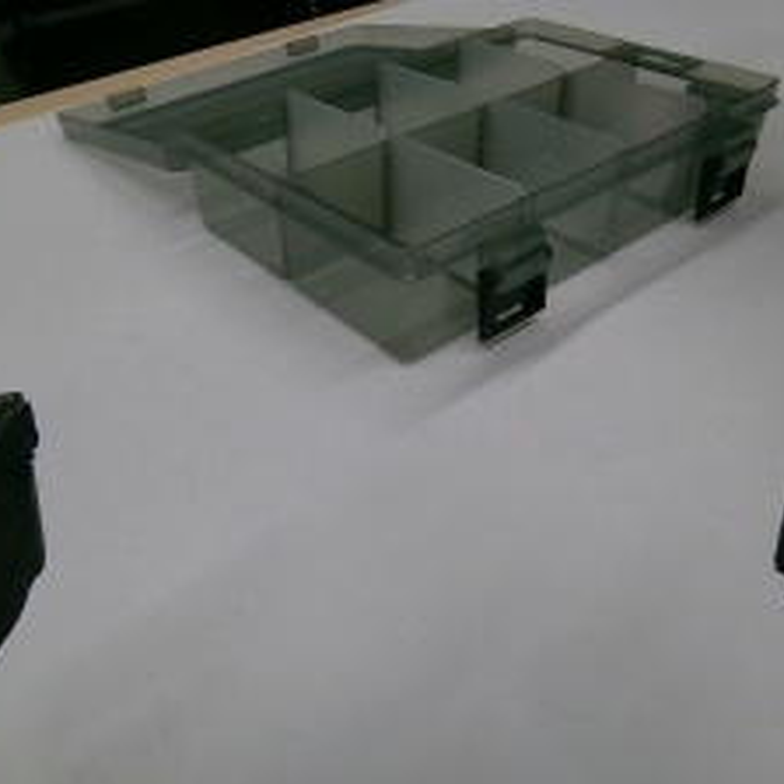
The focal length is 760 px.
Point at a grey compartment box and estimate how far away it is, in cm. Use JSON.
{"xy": [432, 166], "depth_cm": 25.2}
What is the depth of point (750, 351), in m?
0.24
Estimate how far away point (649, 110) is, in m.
0.29
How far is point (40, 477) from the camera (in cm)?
20.8
